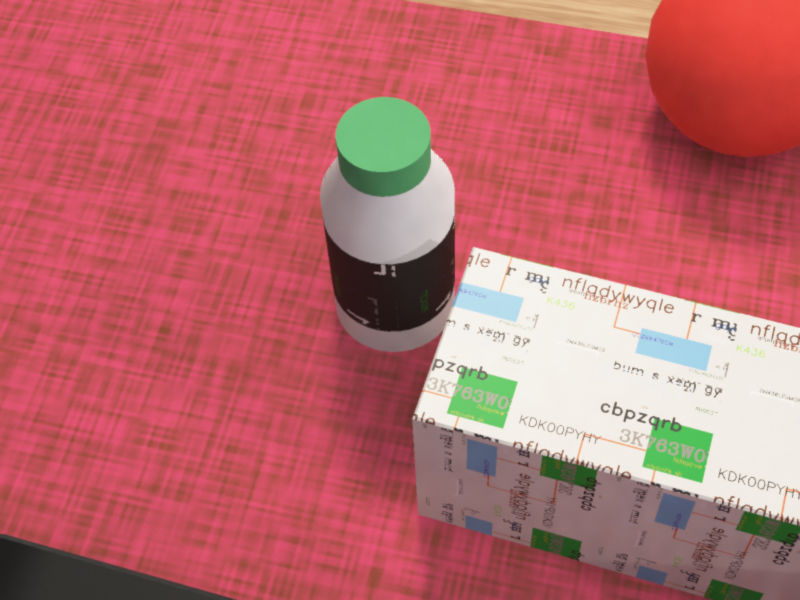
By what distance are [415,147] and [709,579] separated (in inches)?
6.55

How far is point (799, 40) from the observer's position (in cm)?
47.7

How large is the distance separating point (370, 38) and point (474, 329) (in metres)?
0.207

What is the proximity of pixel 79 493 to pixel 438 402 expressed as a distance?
147 millimetres

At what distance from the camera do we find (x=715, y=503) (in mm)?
381

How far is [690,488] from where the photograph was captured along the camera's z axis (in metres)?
0.382

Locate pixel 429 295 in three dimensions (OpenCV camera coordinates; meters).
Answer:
(0.010, -0.002, 0.469)

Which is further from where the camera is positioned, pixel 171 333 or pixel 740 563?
pixel 171 333

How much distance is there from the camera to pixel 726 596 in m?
0.435

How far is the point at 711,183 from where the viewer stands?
530 millimetres

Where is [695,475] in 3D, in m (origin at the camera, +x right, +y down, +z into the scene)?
(0.085, 0.050, 0.384)

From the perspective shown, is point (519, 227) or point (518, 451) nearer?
point (518, 451)

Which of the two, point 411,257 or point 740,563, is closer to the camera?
point 740,563

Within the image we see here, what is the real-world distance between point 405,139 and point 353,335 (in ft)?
0.333

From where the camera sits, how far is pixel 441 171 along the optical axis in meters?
0.440

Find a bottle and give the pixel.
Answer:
[389, 227]

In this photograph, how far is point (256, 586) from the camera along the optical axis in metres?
0.449

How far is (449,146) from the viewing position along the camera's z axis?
0.544 metres
